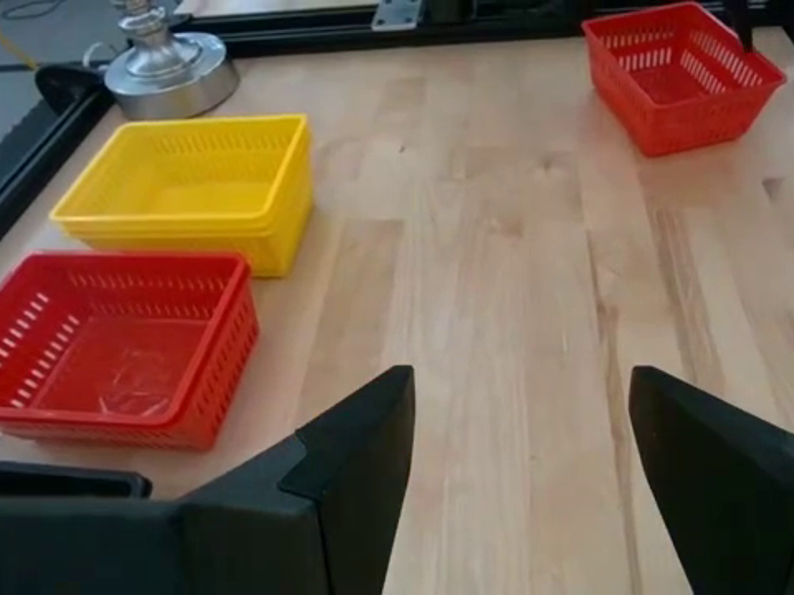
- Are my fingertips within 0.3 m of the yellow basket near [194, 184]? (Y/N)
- N
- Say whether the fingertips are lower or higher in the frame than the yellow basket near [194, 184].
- In the frame, the fingertips appear lower than the yellow basket near [194, 184].
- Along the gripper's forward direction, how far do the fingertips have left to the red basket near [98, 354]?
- I'd say 0.220 m.
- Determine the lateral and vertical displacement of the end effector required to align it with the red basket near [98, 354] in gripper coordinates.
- Shift 0.255 m left and 0.096 m down.
